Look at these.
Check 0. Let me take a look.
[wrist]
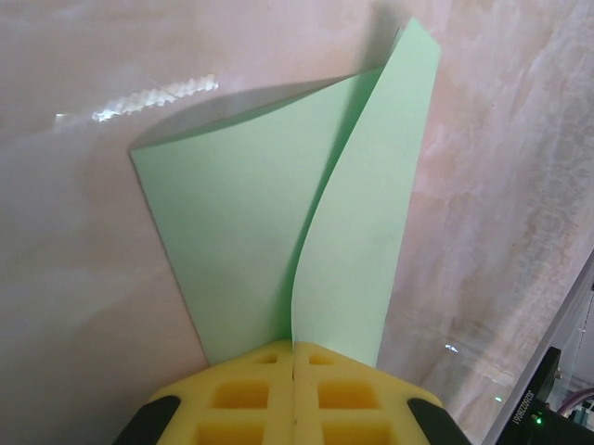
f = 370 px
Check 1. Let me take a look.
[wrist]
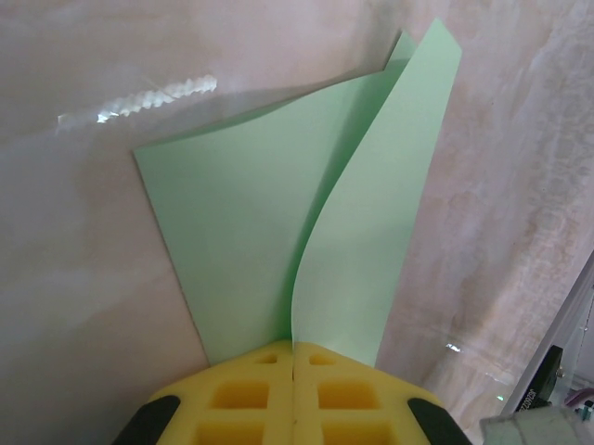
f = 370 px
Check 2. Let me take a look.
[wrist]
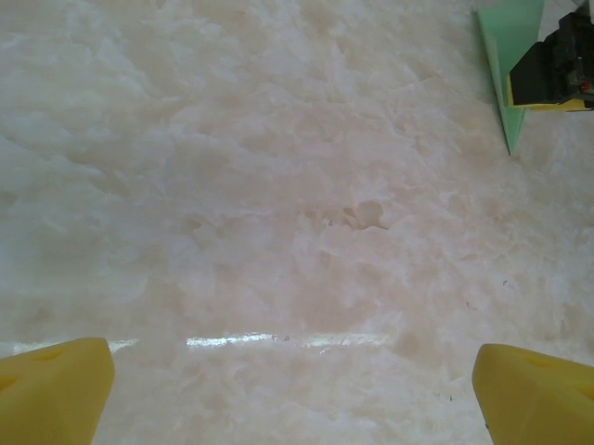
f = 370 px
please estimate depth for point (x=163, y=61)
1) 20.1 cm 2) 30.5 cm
2
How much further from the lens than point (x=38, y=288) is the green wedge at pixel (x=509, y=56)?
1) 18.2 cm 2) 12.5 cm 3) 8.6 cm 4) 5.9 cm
2
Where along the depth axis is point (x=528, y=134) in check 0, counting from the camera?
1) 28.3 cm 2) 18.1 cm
2
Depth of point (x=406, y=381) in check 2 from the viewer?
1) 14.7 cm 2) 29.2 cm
2
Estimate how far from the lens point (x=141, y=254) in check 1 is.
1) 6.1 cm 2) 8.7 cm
1
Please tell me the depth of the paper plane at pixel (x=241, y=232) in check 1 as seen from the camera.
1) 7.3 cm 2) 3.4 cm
1
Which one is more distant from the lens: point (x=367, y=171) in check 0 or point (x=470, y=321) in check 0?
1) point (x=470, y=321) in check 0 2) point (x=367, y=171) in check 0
1
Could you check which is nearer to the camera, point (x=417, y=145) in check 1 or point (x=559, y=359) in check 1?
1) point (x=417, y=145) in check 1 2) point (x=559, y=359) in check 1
1
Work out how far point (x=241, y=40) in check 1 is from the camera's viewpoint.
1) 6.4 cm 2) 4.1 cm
1
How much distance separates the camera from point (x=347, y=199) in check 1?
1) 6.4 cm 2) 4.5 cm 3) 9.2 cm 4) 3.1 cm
3
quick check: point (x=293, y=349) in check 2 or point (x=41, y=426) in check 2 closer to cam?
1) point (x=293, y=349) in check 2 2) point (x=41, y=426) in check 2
2
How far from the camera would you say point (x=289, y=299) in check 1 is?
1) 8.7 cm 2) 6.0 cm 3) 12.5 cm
1
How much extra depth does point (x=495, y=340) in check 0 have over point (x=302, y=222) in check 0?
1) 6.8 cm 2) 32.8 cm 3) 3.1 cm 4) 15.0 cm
4
